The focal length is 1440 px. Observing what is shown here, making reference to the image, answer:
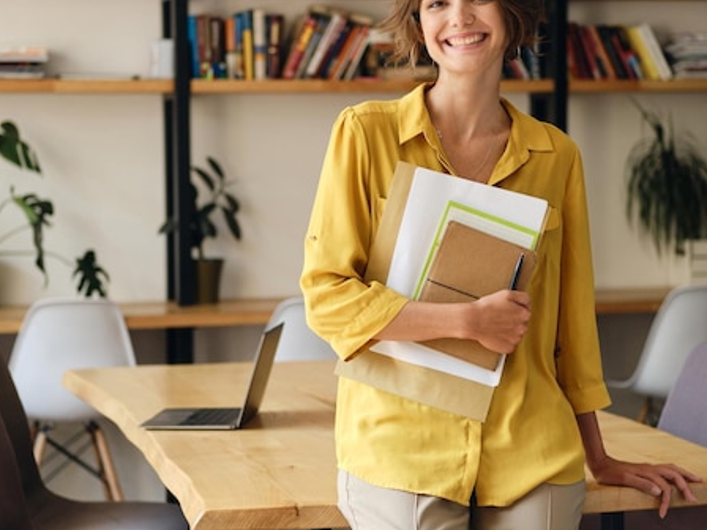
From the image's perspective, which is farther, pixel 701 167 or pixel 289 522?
pixel 701 167

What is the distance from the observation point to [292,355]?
15.5 feet

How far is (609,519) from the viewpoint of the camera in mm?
2490

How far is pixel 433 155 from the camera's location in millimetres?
1970

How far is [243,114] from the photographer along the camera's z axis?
574cm

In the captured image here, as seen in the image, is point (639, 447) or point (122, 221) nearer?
point (639, 447)

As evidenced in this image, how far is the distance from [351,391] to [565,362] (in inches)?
13.4

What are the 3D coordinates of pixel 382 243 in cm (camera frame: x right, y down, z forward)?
(4, -3, 194)

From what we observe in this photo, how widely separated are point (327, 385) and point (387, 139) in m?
1.75

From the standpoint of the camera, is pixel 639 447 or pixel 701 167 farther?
pixel 701 167

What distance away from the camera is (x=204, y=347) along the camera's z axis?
18.7 feet

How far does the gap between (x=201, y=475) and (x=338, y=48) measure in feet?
11.1

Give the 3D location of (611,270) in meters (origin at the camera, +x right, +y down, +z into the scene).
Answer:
(1.08, 0.02, 6.04)

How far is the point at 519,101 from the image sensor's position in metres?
5.96

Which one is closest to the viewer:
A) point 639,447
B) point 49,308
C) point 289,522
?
point 289,522

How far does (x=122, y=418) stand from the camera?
319cm

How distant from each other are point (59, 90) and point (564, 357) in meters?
3.52

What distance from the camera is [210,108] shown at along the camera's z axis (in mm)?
5699

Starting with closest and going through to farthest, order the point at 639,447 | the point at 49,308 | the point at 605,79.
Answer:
the point at 639,447 → the point at 49,308 → the point at 605,79

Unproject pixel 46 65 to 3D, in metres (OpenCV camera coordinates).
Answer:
(-1.18, -0.76, 5.54)

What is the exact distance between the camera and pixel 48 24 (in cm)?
555

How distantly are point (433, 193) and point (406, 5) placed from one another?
0.95ft

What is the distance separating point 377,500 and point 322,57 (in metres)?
3.79
